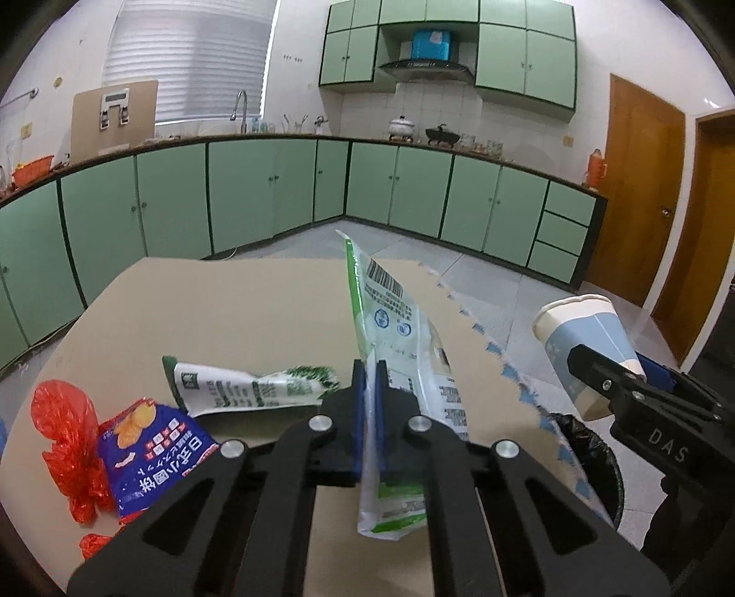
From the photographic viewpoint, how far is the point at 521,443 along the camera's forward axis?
0.623ft

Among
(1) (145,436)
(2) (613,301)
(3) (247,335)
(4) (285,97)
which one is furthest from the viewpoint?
(4) (285,97)

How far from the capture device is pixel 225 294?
0.348 m

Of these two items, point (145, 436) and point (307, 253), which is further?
point (307, 253)

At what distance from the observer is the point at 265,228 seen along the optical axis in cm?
180.9

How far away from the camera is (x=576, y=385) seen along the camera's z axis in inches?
5.05

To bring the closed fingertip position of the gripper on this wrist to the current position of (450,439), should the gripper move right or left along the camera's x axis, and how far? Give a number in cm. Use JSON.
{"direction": "right", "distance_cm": 2.3}

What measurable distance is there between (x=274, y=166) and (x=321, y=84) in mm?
1414

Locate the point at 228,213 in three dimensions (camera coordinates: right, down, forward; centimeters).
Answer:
(-87.8, -54.5, 151.9)

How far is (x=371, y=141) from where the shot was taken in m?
2.145

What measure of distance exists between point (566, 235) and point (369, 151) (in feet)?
5.657

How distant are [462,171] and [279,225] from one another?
141.3 cm

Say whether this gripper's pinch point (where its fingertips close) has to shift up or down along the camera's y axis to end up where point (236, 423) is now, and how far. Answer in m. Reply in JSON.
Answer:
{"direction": "down", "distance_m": 0.061}

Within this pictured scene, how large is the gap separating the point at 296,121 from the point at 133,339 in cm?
267.2

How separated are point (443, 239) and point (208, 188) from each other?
68.74 inches

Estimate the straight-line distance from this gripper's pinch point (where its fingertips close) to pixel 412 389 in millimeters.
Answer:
28

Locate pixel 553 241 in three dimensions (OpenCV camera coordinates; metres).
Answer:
(1.324, -0.436, 1.707)

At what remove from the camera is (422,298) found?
378mm

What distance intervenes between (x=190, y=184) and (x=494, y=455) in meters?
1.693

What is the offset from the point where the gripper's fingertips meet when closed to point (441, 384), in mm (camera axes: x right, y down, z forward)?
(42, 14, 30)

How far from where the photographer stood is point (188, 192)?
123.2cm

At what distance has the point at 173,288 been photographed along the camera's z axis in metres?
0.347

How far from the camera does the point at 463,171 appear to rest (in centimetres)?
186.8

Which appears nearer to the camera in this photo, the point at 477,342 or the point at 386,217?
the point at 477,342

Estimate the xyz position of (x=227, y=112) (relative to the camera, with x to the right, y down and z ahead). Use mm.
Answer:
(-1116, -1475, 1623)

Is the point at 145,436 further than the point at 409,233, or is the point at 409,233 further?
the point at 409,233

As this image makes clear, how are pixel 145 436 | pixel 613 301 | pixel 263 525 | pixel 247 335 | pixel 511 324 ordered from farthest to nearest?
pixel 613 301
pixel 511 324
pixel 247 335
pixel 145 436
pixel 263 525
